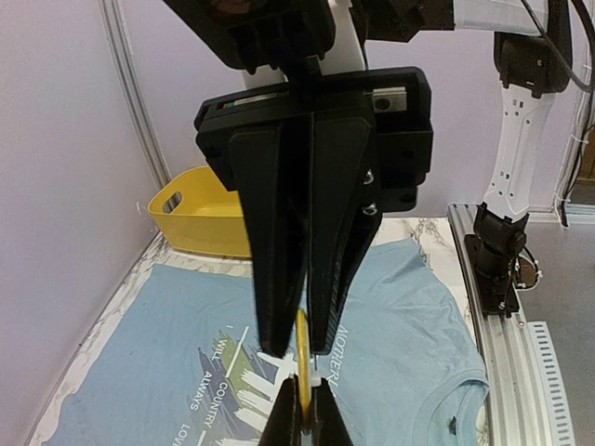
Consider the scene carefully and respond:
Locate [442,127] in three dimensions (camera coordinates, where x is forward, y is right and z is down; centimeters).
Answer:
(58.0, 28.8, -20.9)

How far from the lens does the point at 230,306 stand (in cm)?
53.7

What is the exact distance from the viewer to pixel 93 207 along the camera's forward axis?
571 millimetres

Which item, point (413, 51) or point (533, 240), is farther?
point (533, 240)

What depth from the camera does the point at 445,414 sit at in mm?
323

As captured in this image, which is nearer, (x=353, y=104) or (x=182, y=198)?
(x=353, y=104)

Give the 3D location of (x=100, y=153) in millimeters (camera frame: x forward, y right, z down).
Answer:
(584, -450, -168)

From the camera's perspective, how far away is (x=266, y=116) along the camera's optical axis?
11.2 cm

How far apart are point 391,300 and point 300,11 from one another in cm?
48.4

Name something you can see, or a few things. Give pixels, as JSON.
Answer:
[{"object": "brooch", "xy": [302, 360]}]

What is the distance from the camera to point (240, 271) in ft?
1.992

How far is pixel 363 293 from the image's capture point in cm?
51.7

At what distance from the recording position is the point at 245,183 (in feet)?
0.346

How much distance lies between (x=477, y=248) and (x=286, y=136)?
55.9cm

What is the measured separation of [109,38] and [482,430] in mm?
1012

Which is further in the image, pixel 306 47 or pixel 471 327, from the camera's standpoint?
pixel 471 327

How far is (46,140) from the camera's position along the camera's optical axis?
44.0 cm

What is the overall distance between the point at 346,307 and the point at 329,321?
42.1cm
